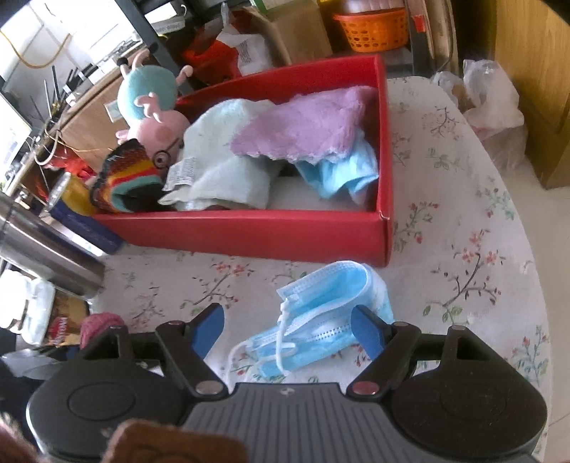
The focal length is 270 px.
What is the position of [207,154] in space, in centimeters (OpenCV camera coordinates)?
(-6.6, -7.6, 20.3)

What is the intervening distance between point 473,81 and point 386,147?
0.456 m

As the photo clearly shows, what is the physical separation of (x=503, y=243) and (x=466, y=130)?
0.121 m

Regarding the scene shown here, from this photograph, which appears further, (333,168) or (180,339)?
(333,168)

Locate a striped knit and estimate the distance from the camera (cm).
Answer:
(124, 175), 18.9 cm

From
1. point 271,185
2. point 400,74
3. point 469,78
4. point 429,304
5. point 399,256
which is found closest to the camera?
point 429,304

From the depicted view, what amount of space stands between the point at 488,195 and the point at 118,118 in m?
0.399

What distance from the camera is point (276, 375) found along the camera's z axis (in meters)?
0.167

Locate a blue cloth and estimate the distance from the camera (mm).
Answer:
[342,175], 157 mm

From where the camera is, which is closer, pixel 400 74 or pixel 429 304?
pixel 429 304

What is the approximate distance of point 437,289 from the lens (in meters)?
0.158

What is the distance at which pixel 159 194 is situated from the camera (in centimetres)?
19.8

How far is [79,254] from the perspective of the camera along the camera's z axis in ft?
0.817

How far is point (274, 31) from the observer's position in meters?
0.470

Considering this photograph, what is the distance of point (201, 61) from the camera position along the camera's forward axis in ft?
1.581

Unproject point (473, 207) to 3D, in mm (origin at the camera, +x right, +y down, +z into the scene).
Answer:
(145, -31, 169)

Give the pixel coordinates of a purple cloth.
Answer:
(306, 125)

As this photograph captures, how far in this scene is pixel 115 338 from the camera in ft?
0.235

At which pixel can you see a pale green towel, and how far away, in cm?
[220, 171], 17.8 cm

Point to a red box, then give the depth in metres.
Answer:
[249, 232], 0.168 metres

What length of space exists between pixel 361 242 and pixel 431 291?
0.067 m

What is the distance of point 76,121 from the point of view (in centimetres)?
51.1

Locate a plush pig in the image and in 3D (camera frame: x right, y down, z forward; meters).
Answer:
(156, 107), at (-0.124, -0.133, 0.205)
